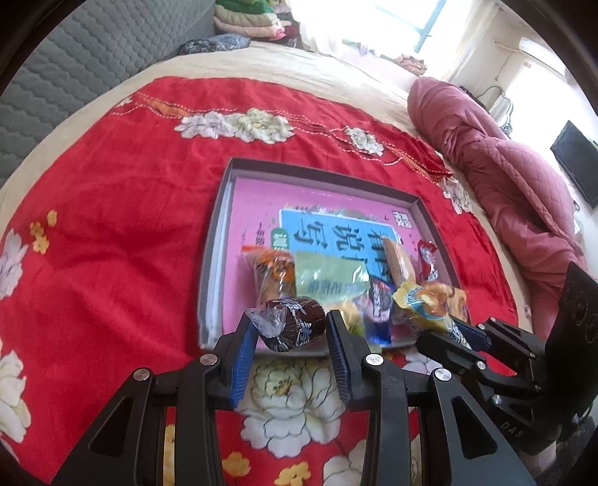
1. Give me the range from the camera to the surface at <100, 217>.
roughly 0.183 m
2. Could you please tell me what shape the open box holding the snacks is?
The open box is rectangular.
3. What's the camera's distance to the red floral bedspread at <112, 224>?
roughly 0.189 m
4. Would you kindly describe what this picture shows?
A black gripper holds a dark, round item in a clear wrapper in front of a shallow box of packaged snacks, which rests on a red floral cover on a bed.
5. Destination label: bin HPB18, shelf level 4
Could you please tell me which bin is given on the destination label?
Bin HPB18
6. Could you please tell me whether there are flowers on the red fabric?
Yes, there are.
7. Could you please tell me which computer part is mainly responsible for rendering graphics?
The graphics card (GPU)
